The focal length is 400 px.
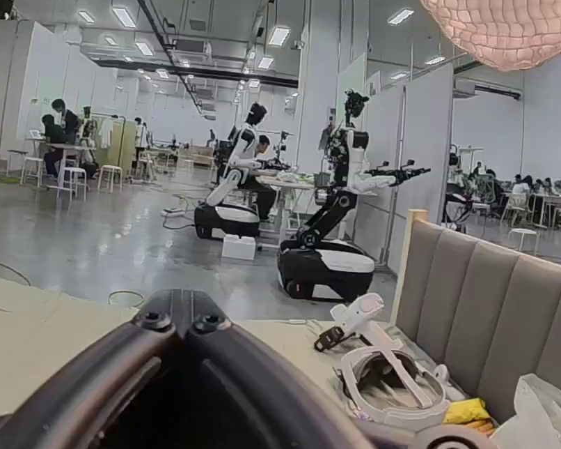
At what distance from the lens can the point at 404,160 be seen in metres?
3.52

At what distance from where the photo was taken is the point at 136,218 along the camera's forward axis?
4759mm

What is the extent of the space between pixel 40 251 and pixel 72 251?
279mm

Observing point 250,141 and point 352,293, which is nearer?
point 352,293

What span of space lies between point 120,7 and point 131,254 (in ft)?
18.64

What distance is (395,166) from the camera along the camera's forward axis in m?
3.67

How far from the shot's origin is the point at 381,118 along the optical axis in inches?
162.26

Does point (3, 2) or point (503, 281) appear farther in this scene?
point (3, 2)

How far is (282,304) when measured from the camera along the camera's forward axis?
2.76 meters

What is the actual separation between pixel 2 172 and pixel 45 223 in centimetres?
315.7

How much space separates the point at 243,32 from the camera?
7.69 meters

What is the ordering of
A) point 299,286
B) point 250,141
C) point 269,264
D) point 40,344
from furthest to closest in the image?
point 250,141 → point 269,264 → point 299,286 → point 40,344

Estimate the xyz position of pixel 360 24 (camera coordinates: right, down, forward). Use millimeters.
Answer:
(1498, -3243, 6078)

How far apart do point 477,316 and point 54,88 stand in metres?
7.76

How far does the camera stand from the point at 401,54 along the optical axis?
8389 mm

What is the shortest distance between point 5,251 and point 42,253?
310mm

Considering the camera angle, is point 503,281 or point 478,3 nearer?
point 503,281

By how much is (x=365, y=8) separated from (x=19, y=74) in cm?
641.0

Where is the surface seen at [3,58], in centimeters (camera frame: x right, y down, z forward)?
(-509.3, -288.2, 556.1)

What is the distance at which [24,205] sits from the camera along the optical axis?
13.706ft

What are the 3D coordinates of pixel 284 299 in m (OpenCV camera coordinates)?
(0.040, 0.539, 2.866)

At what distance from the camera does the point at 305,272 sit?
2.83m

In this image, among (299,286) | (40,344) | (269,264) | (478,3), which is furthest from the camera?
(269,264)
